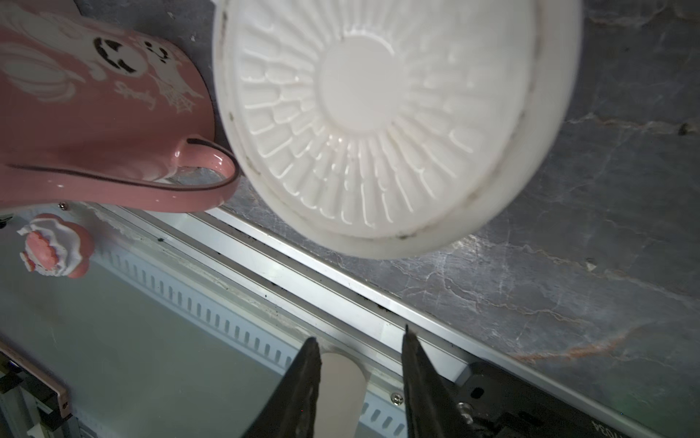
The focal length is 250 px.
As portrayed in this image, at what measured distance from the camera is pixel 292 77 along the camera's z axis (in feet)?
0.21

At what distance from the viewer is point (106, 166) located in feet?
0.40

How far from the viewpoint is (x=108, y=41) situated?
0.12 metres

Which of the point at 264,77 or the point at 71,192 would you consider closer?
the point at 264,77

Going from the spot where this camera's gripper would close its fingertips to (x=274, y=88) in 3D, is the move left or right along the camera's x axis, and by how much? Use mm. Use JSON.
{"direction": "left", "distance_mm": 22}

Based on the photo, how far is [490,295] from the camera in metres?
0.16

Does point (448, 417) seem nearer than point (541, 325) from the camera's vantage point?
Yes

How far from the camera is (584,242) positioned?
13.3cm

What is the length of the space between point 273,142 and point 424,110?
1.63 inches

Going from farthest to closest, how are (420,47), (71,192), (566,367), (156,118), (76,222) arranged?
1. (76,222)
2. (566,367)
3. (156,118)
4. (71,192)
5. (420,47)

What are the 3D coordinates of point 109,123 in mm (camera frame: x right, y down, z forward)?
(-119, -39, 117)

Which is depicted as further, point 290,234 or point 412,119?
point 290,234

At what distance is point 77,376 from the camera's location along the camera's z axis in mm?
364

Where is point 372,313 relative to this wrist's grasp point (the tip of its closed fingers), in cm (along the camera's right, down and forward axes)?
(1.1, 2.2, 9.1)

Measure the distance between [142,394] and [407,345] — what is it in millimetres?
427

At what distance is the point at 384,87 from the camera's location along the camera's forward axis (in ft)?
0.20

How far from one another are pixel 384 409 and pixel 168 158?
0.24 metres

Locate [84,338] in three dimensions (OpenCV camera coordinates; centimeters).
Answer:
(-35.6, 15.5, 31.9)

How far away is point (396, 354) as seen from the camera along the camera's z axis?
19.1 cm

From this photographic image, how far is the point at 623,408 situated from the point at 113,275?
43.9 centimetres

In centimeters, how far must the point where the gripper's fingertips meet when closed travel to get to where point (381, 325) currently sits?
9.8

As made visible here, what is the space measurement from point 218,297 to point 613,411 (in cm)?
30.1

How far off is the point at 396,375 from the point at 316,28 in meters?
0.22

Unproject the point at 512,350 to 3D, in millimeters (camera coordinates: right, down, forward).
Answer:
(101, 87, 164)

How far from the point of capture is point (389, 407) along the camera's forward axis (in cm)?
20.7

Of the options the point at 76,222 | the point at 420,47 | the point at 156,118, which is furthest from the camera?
the point at 76,222

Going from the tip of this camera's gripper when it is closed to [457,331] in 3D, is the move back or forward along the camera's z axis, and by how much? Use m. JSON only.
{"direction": "forward", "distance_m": 0.077}
